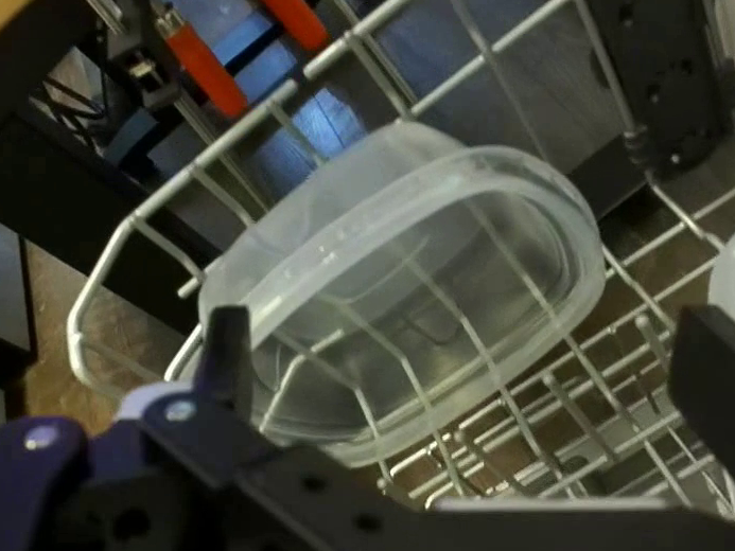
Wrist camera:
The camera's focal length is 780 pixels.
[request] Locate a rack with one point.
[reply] 212,158
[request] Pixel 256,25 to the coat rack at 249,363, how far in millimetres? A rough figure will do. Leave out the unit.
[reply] Can't see any coat rack.
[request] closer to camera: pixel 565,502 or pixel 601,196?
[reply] pixel 565,502
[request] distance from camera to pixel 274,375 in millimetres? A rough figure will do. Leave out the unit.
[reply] 382
